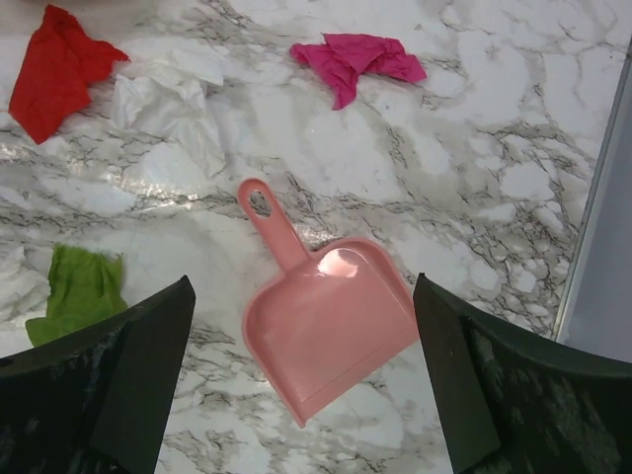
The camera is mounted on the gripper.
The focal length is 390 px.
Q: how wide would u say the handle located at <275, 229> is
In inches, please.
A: 1 in
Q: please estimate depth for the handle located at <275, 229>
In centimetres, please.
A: 31 cm
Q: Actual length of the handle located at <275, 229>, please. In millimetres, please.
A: 79 mm
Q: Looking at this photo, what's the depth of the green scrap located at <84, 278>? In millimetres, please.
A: 312 mm
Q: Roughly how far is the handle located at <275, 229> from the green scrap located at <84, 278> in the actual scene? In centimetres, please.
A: 16 cm
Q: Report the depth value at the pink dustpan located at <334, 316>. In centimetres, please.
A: 35 cm
